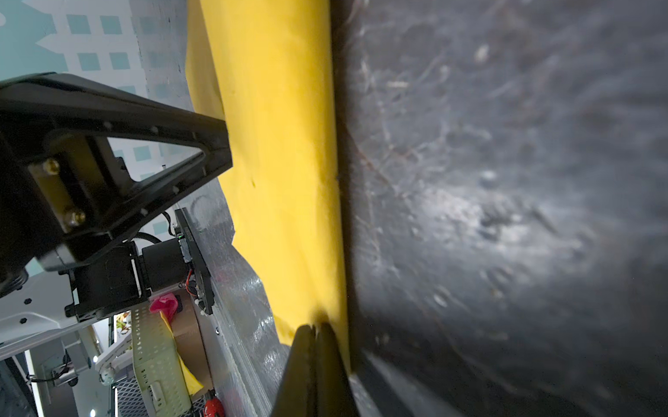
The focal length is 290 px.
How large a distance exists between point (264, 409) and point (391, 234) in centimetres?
24.6

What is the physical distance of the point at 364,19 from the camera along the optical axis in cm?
5.4

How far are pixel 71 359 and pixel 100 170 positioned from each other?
3.194 ft

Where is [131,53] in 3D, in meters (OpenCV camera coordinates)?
(-0.411, -0.294, 0.537)

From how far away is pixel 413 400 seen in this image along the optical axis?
0.249 ft

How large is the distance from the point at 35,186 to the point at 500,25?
14.1 centimetres

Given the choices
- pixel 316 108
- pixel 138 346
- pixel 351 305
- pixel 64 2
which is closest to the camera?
pixel 316 108

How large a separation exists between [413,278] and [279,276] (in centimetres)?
6.5

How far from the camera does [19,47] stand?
0.443 m

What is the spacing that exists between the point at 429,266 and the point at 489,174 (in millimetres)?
22

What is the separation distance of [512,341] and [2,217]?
154 mm

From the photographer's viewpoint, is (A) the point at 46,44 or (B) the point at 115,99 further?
(A) the point at 46,44

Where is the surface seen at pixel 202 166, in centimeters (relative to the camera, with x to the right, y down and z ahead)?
(-5.7, -1.7, 12.1)

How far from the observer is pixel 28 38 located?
0.445 meters

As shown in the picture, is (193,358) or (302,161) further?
(193,358)

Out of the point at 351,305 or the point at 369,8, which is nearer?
the point at 369,8

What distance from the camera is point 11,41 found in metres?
0.435

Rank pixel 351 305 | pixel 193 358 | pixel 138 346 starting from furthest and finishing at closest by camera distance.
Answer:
pixel 193 358 > pixel 138 346 > pixel 351 305

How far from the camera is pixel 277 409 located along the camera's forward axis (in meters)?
0.067

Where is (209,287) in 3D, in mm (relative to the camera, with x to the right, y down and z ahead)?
(-162, 94, 375)

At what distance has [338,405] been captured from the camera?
6.7cm

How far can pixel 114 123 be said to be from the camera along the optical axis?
0.331ft

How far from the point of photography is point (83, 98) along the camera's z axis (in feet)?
0.322
